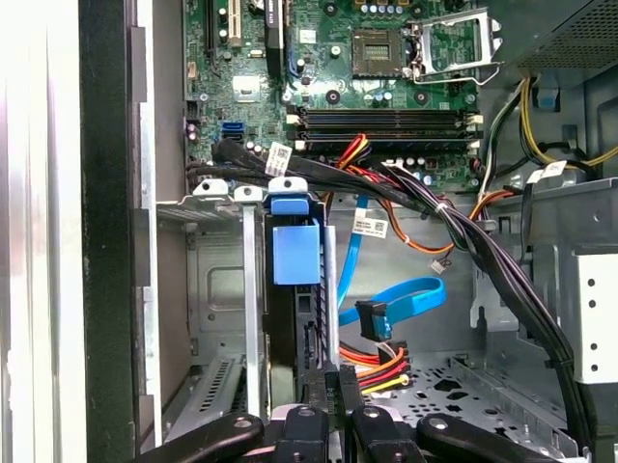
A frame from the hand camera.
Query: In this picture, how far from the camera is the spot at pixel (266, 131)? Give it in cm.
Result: 31.2 cm or so.
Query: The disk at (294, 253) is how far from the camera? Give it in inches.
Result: 6.8 in, roughly.
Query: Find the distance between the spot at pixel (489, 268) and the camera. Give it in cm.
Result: Approximately 22.9 cm.
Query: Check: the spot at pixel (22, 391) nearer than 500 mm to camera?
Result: yes
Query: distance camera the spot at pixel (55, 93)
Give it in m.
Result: Depth: 0.317 m.
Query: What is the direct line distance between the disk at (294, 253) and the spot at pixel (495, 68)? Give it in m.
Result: Somewhere around 0.253 m.
